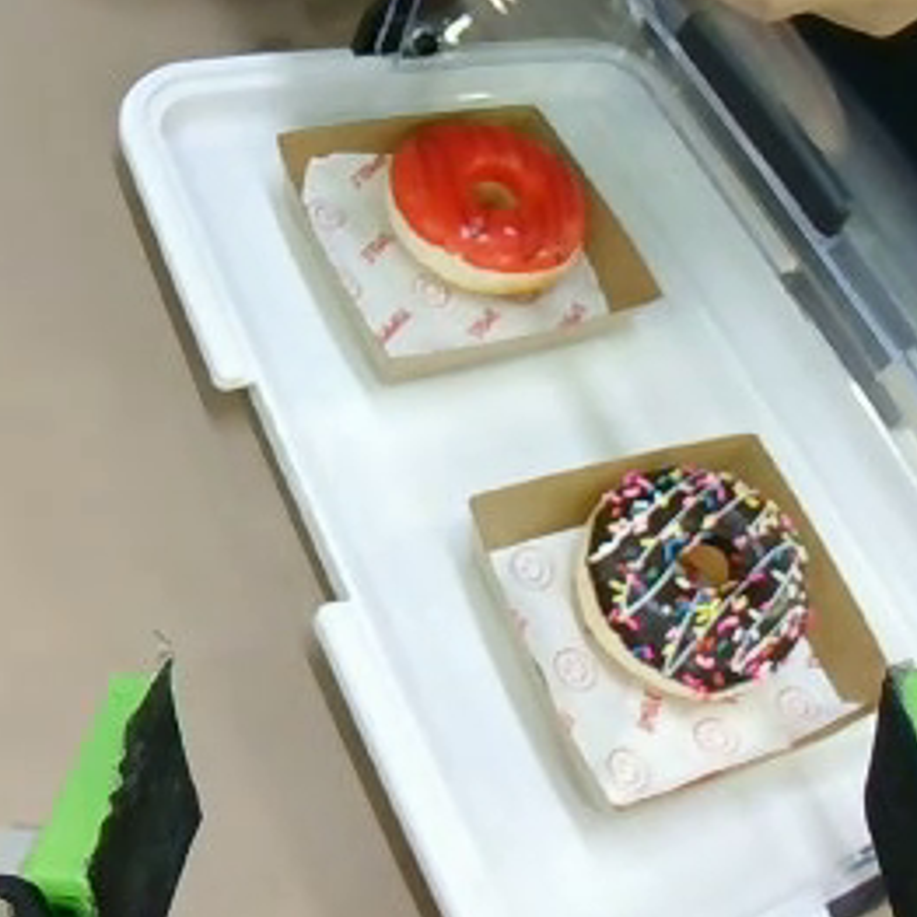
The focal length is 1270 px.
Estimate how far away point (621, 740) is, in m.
0.45
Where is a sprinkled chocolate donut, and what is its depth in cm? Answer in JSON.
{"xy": [691, 575], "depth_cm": 47.3}
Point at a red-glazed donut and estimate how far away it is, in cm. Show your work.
Position in the image: (488, 208)
Opposite edges: (389, 194), (583, 221)
Size in pixels = sqrt((583 - 389)^2 + (221 - 194)^2) = 196 px
Actual size: about 8.9 cm
Distance = focal length * actual size / size in pixels = 1270 * 8.9 / 196 = 57.7 cm
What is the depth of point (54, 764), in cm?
39.5
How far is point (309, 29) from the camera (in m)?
0.66
